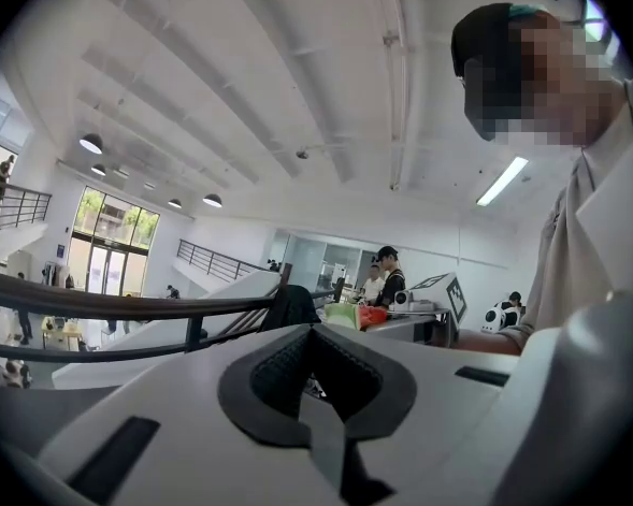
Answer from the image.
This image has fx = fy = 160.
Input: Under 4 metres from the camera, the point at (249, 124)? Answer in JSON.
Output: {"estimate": true}
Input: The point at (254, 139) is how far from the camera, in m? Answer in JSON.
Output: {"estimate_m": 3.12}
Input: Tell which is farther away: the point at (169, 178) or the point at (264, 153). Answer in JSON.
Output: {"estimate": "point at (169, 178)"}
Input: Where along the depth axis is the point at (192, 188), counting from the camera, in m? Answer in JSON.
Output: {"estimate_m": 5.42}
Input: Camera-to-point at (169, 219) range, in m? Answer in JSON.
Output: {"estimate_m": 5.69}
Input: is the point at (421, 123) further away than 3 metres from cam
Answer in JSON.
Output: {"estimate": false}
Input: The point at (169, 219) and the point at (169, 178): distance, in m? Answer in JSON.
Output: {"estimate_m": 1.86}
